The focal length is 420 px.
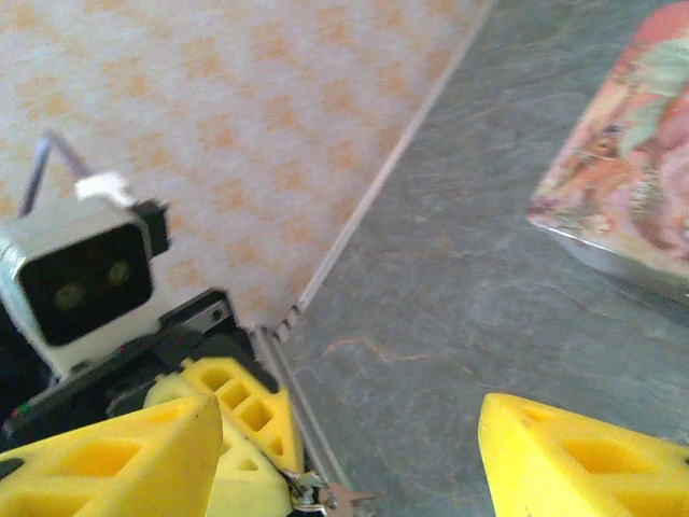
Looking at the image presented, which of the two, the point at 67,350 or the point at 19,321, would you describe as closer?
the point at 19,321

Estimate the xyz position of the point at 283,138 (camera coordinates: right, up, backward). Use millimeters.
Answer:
(-98, 175, -632)

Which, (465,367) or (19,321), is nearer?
(19,321)

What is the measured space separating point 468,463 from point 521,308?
143mm

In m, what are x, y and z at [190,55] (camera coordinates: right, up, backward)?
(-0.204, 0.257, -0.537)

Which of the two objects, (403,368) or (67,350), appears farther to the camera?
(403,368)

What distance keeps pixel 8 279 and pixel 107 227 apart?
0.030 m

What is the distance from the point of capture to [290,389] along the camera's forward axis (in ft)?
1.946

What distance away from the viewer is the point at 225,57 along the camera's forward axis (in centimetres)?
55.5

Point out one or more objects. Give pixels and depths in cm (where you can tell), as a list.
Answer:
- tin (635, 162): 26.6 cm
- key (347, 499)

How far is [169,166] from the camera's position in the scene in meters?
0.580

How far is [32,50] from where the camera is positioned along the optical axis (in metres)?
0.471

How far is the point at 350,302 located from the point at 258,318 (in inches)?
9.37

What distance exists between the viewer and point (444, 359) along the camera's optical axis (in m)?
0.423

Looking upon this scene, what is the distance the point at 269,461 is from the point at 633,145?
286 millimetres

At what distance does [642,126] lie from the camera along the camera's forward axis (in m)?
0.272

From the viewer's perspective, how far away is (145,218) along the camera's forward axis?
0.158 metres

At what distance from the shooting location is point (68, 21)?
0.474 metres
